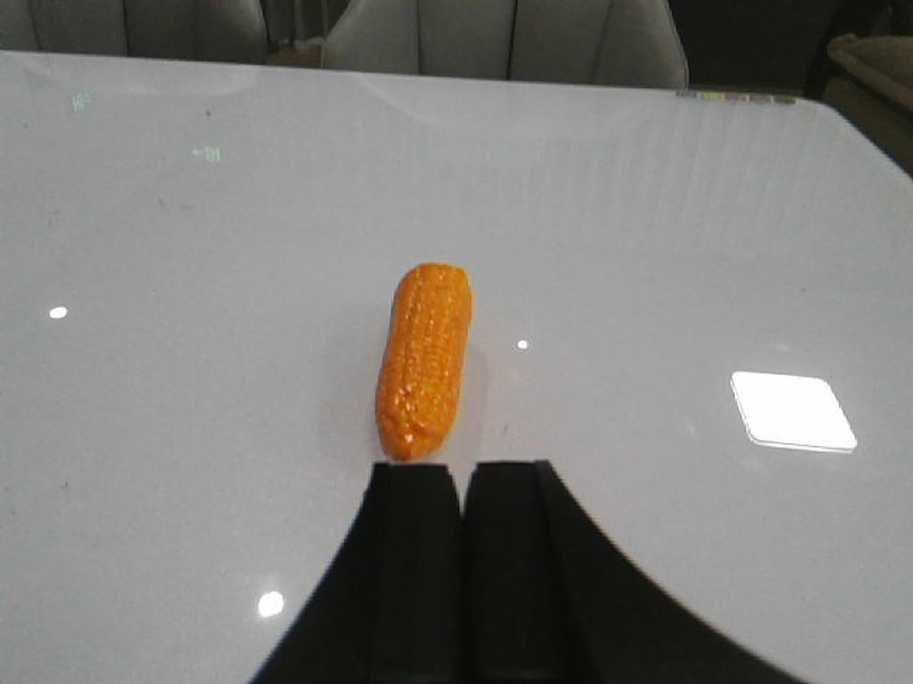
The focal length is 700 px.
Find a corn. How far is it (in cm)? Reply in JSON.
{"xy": [417, 399], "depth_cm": 31.7}
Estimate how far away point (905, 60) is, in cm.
139.0
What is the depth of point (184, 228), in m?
0.52
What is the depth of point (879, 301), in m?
0.47
